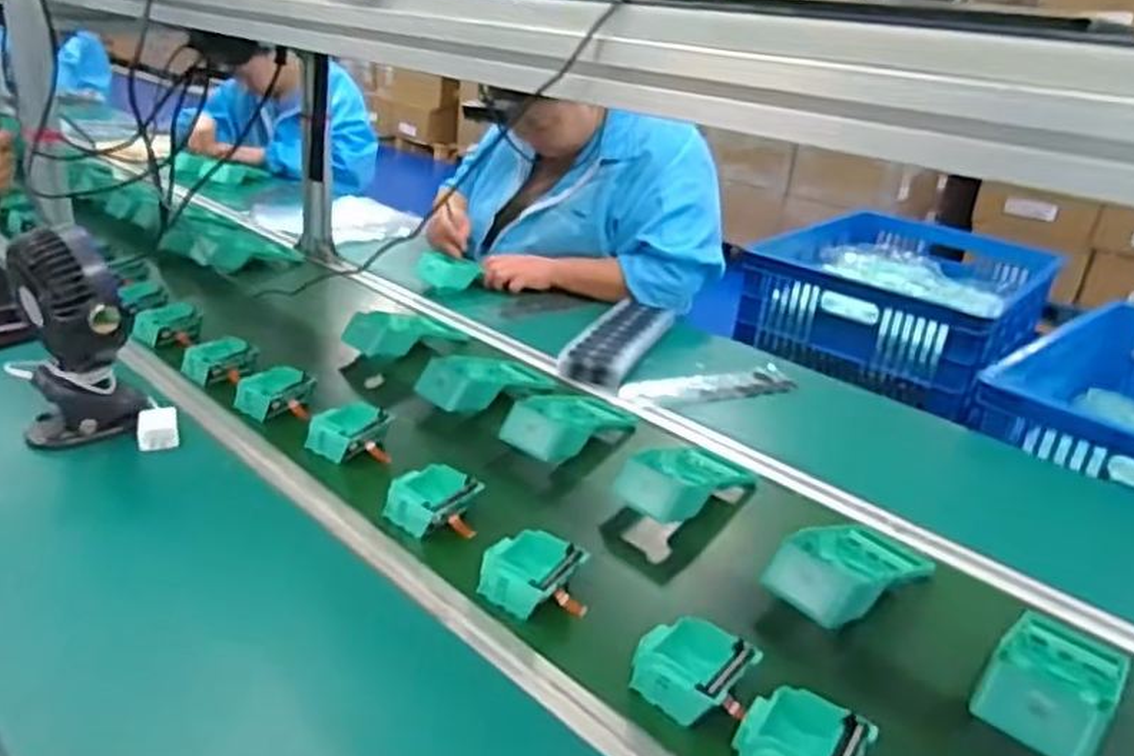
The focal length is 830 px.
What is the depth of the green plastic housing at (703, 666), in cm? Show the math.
Edges: (718, 626), (653, 707)
Actual size: about 8.2 cm
Size in the image = sqrt((718 - 653)^2 + (707 - 626)^2) = 104 px
Depth = focal length * actual size / size in the image = 830 * 8.2 / 104 = 65.4 cm
